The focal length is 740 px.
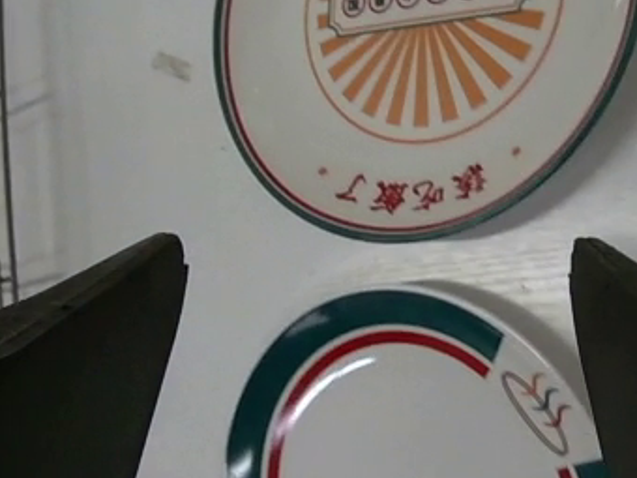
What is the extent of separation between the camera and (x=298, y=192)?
0.322 metres

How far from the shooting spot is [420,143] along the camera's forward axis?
0.998 ft

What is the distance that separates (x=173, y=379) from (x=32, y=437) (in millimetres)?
295

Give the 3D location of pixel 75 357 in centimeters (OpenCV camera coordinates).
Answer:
(-3.3, 1.6, 10.8)

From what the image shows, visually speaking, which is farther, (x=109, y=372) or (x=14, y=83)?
(x=14, y=83)

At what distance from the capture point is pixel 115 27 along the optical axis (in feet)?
1.387

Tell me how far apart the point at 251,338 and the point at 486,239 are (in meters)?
0.128

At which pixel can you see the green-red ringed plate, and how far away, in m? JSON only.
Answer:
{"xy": [414, 467], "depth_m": 0.303}

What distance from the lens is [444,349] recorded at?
293mm

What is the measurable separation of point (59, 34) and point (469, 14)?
0.274 m

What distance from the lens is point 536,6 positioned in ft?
0.897

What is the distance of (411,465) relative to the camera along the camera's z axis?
0.998 ft

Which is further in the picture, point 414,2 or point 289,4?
point 289,4

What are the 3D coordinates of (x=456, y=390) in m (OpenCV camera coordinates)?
(0.054, 0.059, 0.292)

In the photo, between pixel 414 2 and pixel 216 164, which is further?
pixel 216 164

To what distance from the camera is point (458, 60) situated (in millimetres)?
294

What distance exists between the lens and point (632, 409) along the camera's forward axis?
0.108 m

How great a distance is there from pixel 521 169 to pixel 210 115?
176 mm
